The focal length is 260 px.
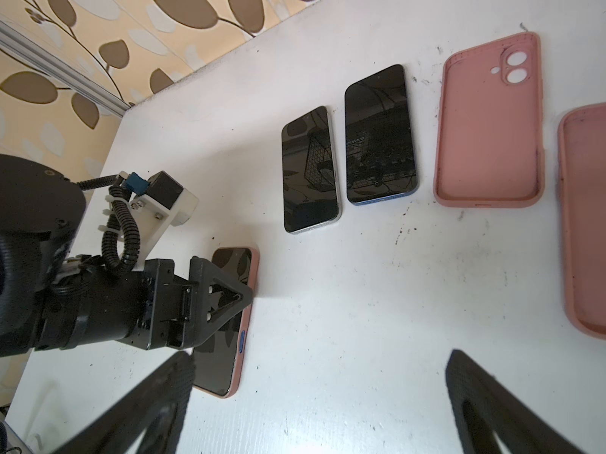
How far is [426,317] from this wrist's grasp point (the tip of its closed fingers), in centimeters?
14.0

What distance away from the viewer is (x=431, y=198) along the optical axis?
22.1 cm

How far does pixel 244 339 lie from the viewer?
0.285 m

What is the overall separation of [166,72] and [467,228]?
0.745m

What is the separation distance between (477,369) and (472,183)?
16.9cm

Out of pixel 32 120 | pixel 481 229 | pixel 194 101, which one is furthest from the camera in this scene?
pixel 32 120

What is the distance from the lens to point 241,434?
0.844 ft

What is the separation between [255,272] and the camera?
30.4 centimetres

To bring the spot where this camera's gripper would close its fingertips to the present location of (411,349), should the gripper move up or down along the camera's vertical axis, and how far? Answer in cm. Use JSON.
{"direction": "down", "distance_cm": 4.2}

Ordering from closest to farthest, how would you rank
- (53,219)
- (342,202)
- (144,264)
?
(53,219) → (144,264) → (342,202)

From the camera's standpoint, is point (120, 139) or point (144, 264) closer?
point (144, 264)

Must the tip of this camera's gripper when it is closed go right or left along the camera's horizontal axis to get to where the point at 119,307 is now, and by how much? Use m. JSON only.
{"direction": "left", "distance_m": 0.145}

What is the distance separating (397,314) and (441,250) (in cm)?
6.2

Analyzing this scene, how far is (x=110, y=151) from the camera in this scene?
71.2 cm

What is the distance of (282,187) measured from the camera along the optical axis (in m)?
0.324

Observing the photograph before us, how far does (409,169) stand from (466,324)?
5.11 inches

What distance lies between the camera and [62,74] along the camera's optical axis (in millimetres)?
683

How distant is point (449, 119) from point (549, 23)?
11.3 centimetres

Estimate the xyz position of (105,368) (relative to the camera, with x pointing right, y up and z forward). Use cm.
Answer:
(-30.3, -20.3, 41.5)

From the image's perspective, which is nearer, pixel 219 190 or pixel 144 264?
pixel 144 264

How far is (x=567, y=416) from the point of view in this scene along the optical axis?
5.62 inches

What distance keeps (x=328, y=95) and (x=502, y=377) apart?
1.054 ft

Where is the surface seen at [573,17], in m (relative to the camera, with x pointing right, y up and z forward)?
(0.231, 0.167, 0.198)

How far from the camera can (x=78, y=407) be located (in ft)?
1.383

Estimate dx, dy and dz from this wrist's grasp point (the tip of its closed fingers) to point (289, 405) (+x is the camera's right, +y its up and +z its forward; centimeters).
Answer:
(-1.6, -10.5, 14.3)

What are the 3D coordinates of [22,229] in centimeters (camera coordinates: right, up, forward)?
(-13.3, -0.1, 13.0)

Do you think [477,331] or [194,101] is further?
[194,101]
